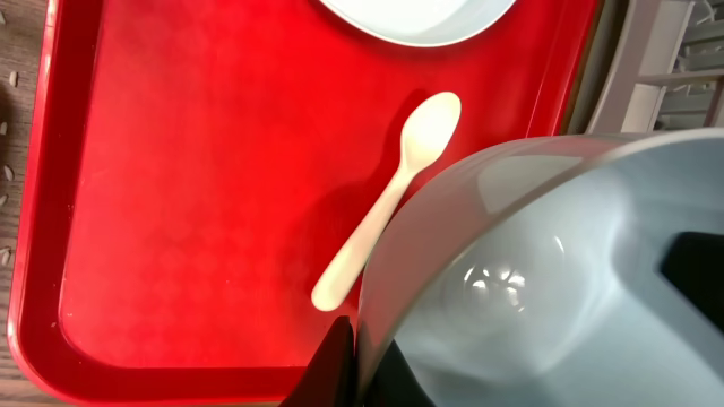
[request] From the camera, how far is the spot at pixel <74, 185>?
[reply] The camera is 17.4 cm from the spot at pixel <74, 185>.
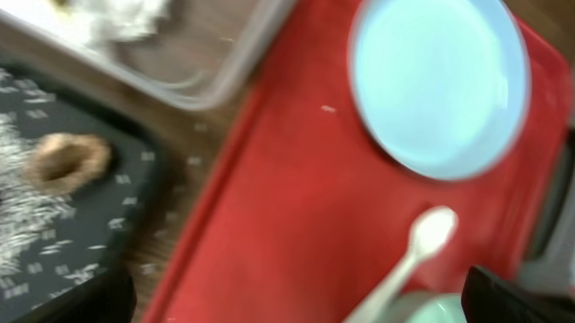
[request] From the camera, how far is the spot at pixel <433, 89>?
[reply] The camera is 30.5 cm from the spot at pixel <433, 89>.
